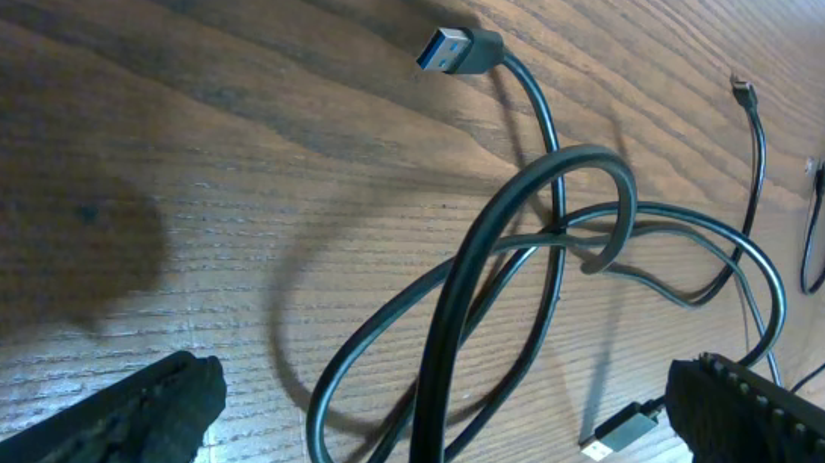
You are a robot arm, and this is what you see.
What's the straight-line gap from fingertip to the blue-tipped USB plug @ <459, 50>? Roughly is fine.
10 centimeters
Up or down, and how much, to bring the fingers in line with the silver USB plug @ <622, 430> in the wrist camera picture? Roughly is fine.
13 centimeters down
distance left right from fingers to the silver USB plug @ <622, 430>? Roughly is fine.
8 centimeters to the right
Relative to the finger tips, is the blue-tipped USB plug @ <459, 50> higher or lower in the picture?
higher
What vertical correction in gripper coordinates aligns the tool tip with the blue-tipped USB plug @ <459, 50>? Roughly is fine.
5 centimeters up
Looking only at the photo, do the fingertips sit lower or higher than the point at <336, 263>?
lower
